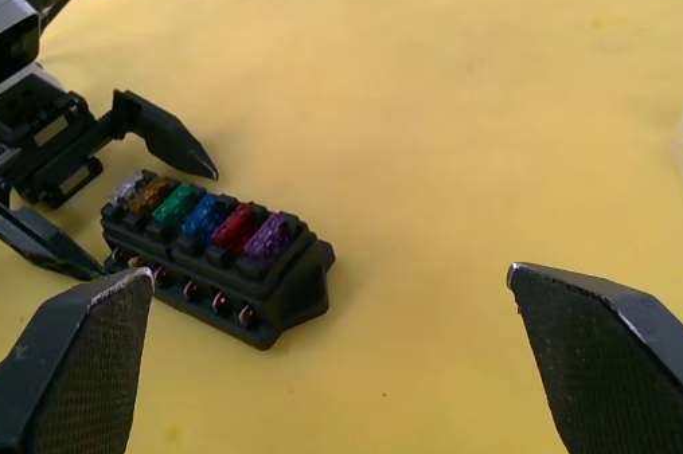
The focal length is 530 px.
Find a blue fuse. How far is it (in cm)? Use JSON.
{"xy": [213, 210], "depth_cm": 19.9}
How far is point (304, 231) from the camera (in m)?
0.185
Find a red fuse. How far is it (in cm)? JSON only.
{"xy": [239, 226], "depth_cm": 19.1}
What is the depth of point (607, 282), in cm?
8.3
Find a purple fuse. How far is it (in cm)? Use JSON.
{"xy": [270, 241], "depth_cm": 18.0}
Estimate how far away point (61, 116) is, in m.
0.260
